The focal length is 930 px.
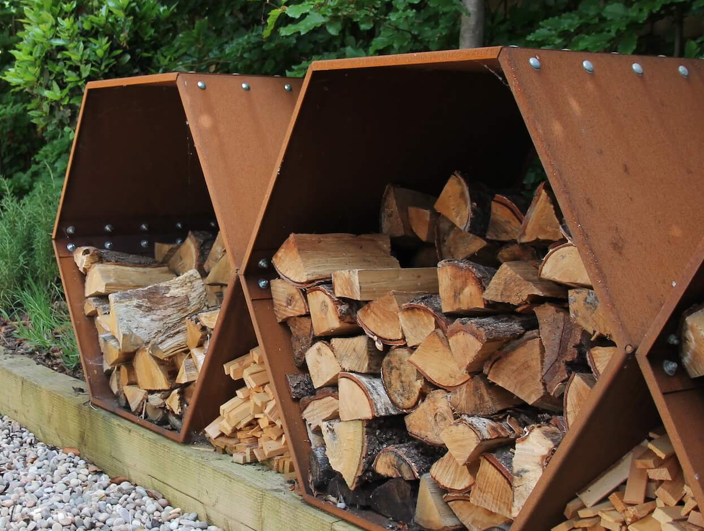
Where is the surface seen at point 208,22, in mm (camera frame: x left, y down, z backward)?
(786, -1329, -5026)

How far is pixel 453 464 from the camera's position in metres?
2.28

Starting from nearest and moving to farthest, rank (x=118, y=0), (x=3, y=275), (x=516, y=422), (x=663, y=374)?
(x=663, y=374) → (x=516, y=422) → (x=118, y=0) → (x=3, y=275)

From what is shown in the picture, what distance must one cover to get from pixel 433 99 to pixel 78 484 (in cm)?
193

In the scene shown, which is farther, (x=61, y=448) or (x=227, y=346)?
(x=61, y=448)

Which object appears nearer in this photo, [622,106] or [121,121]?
[622,106]

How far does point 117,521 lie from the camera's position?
10.1 feet

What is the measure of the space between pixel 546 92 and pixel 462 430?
0.82m

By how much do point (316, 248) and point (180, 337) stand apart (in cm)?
84

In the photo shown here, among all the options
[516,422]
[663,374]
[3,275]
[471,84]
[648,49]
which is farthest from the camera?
[3,275]

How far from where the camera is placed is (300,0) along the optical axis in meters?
4.21

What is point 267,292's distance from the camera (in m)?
2.78

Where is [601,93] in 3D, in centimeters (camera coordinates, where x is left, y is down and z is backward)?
(-55, -38, -204)

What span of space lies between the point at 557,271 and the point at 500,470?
48 centimetres

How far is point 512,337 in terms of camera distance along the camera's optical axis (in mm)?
2203

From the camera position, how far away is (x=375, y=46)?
348cm

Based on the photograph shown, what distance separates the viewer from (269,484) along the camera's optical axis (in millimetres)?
2815

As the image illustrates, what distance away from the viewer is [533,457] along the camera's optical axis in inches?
81.9

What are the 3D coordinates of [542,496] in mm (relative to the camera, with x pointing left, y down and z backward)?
(-395, 480, -1954)

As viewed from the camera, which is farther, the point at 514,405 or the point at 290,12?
the point at 290,12

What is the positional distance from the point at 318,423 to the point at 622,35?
1719 millimetres

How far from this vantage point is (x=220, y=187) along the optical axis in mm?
2826

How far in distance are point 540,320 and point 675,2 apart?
5.18 ft
